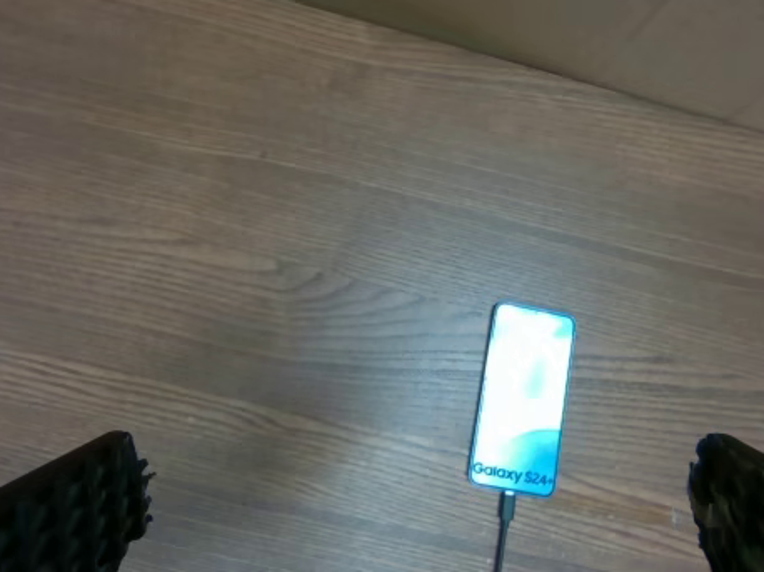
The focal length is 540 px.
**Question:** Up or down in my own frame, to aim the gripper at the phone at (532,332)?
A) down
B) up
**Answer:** A

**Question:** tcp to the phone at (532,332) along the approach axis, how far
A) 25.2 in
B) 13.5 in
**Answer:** B

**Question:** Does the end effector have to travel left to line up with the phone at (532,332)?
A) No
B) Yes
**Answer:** A

